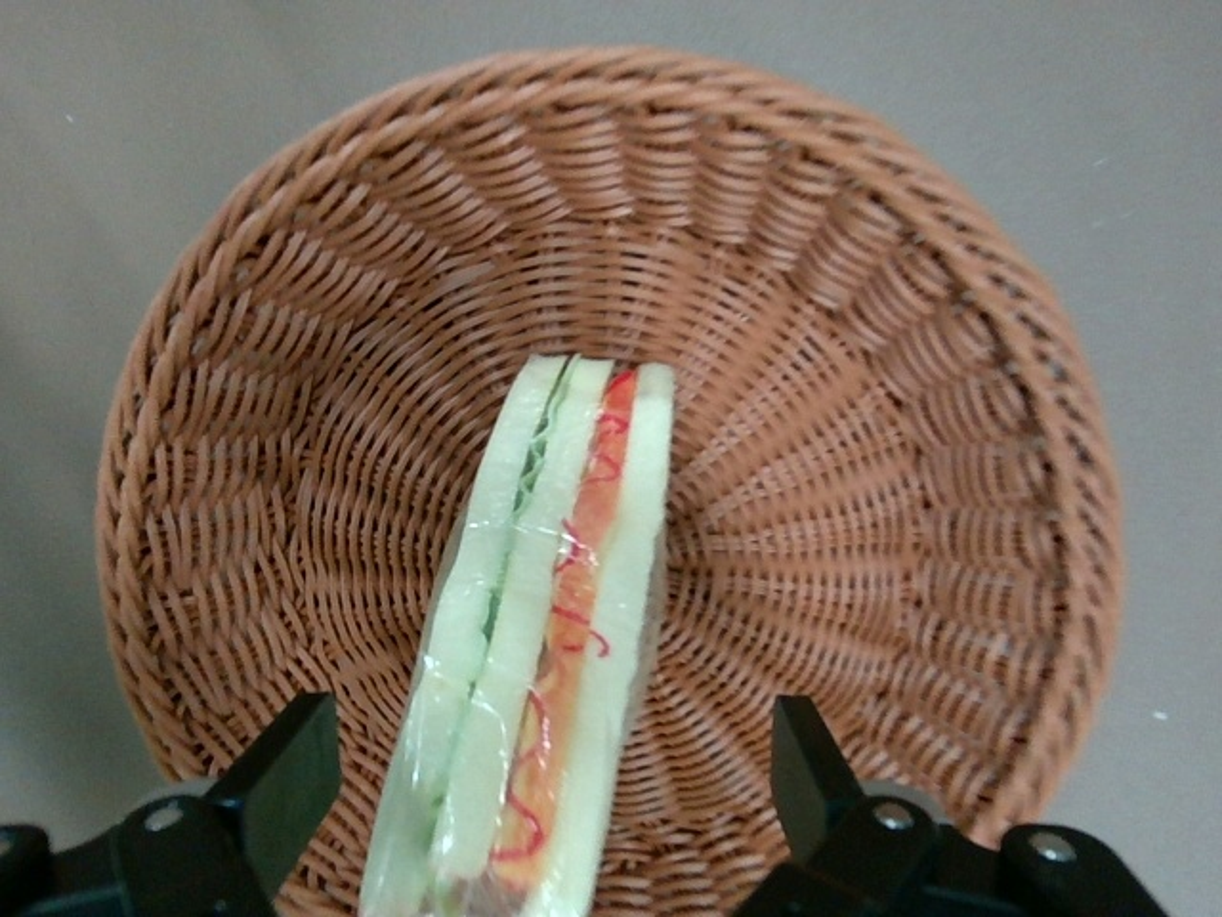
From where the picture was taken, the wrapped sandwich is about 15.6 centimetres away.
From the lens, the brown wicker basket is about 24.2 centimetres away.
